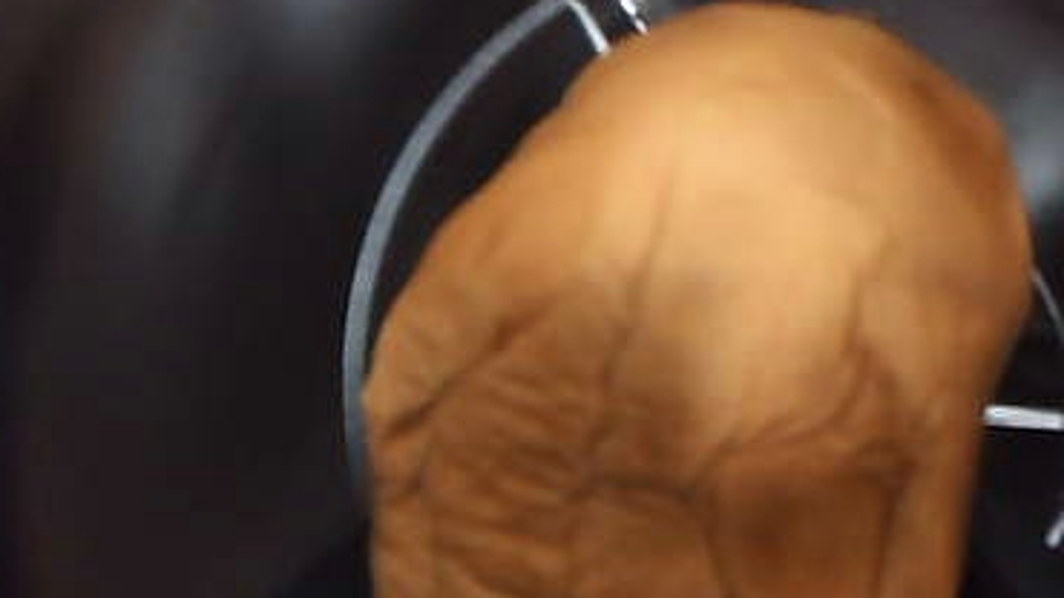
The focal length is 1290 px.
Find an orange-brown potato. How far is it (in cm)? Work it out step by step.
Position in the image: (685, 372)
Edge pixels: (375, 452), (976, 452)
Size in pixels = 976 − 375 = 601 px
True size ≈ 4.1 cm
Depth = focal length × true size / size in pixels = 1290 × 4.1 / 601 = 8.8 cm
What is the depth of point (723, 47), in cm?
9.0
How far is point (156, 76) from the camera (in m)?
0.14
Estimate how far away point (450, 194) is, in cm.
14.8
